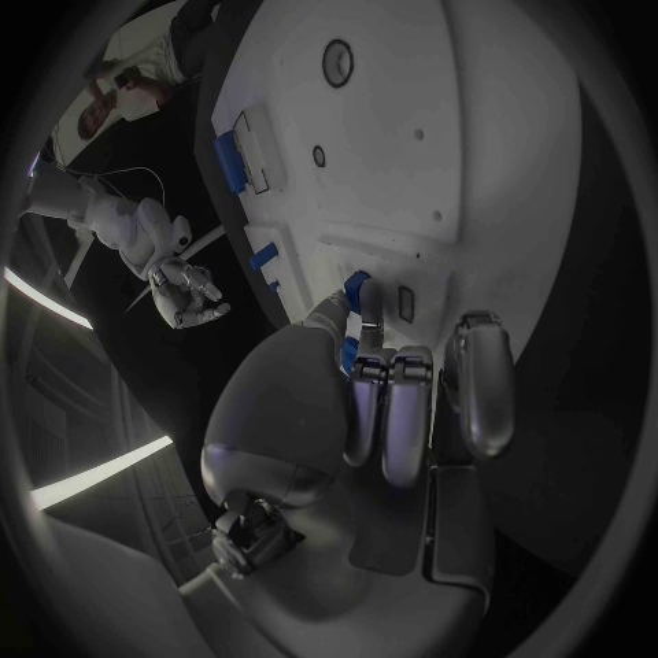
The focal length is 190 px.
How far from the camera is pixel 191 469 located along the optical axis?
1053mm

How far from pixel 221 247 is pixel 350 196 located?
1.468 metres

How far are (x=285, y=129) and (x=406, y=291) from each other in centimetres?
14.3

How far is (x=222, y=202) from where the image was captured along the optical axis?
39.8 cm

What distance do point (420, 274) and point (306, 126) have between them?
107 mm

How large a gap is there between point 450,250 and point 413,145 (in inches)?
1.85

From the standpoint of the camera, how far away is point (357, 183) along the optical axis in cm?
9.7

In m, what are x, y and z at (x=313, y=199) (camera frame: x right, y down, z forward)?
(-0.015, -0.083, 0.133)

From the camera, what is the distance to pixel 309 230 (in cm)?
17.7

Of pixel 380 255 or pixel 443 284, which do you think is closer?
pixel 443 284

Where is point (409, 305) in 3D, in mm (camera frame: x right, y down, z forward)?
(52, -14, 118)

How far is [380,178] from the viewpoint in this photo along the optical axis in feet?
0.277

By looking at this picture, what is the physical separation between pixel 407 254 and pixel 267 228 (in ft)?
0.606

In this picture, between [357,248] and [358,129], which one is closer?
[358,129]

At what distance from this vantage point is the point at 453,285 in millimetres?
94

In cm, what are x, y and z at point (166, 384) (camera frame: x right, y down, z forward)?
(-119.7, 31.1, 101.9)

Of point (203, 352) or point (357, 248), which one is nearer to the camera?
point (357, 248)

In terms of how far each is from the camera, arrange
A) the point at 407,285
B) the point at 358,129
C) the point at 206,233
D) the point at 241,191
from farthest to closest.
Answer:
the point at 206,233 > the point at 241,191 > the point at 407,285 > the point at 358,129

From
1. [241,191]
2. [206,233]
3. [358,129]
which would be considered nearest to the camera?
[358,129]

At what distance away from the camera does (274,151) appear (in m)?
0.137

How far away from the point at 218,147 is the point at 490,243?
10.53 inches

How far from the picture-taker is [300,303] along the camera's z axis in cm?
26.9

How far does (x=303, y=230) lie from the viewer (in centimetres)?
18.4
